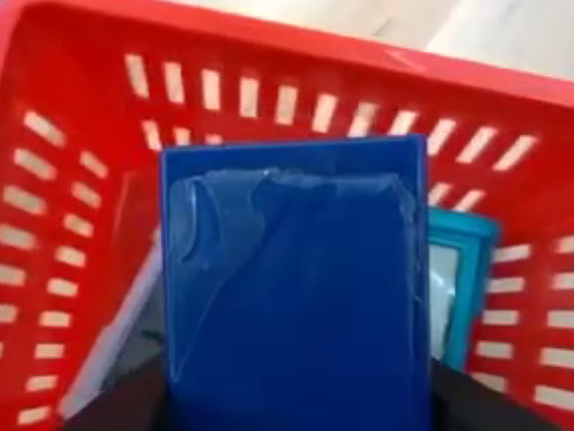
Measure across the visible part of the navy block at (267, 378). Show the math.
True size ≈ 3.3 cm
Opposite edges: (166, 381), (426, 375)
Apparent size = sqrt((426 - 166)^2 + (381 - 375)^2) = 260 px
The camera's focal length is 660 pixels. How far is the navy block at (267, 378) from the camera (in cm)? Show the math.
Depth = focal length * true size / apparent size = 660 * 3.3 / 260 = 8.4 cm
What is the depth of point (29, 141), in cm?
11.5
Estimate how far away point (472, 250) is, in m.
0.14
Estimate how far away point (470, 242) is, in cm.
13.9
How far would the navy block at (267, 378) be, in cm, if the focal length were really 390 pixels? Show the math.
Depth = focal length * true size / apparent size = 390 * 3.3 / 260 = 5.0 cm
